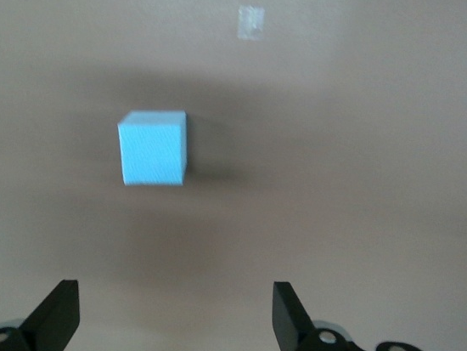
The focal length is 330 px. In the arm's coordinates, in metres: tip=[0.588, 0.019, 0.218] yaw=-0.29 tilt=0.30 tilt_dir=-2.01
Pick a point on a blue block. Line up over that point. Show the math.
Blue block: pixel (153, 136)
Going straight down, the gripper lands at: (197, 141)
Error right in the image ~ -0.039 m
Error up in the image ~ 0.025 m
Image right, in the arm's axes = (cos(yaw), sin(yaw)) = (cos(-0.29), sin(-0.29)) = (0.958, -0.286)
Image up, in the arm's axes = (-sin(yaw), cos(yaw)) = (0.286, 0.958)
Move = error right * image right + error up * image up = -0.039 * (0.958, -0.286) + 0.025 * (0.286, 0.958) = (-0.030, 0.035) m
New position = tip + move = (0.588, 0.019) + (-0.030, 0.035) = (0.558, 0.054) m
Length of the move = sqrt((-0.030)**2 + 0.035**2) = 0.046 m
Already lined up (within 0.02 m)? 0.046 >= 0.02, so no
